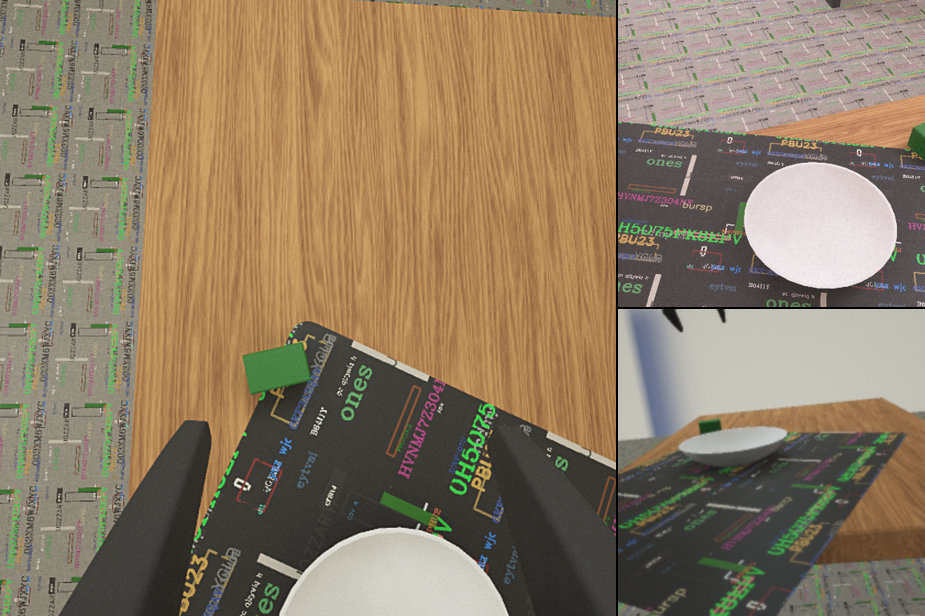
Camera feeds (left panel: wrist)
**Question:** Guess how far the block located at x=276, y=367 is from the lens.
**Answer:** It's roughly 11.0 inches from the lens.

**Question:** Say whether the spot at pixel x=23, y=226 is located less than 80 inches from the camera that shot this.
**Answer:** yes

**Question:** how much farther is the spot at pixel x=43, y=13 compared to the spot at pixel x=613, y=114
**Answer:** By about 32.5 inches.

**Question:** Measure the straight-line distance from the spot at pixel x=492, y=32 to the block located at x=276, y=367.
**Answer:** About 14.1 inches, straight-line.

**Question:** Distance from camera: which is greater, the spot at pixel x=492, y=32 or the spot at pixel x=352, y=568?
**Answer:** That's the spot at pixel x=492, y=32.

**Question:** what is distance of the spot at pixel x=268, y=89 to the camera
**Answer:** I'd say 13.6 inches.

**Question:** What's the depth to the spot at pixel x=585, y=191?
**Answer:** About 13.9 inches.

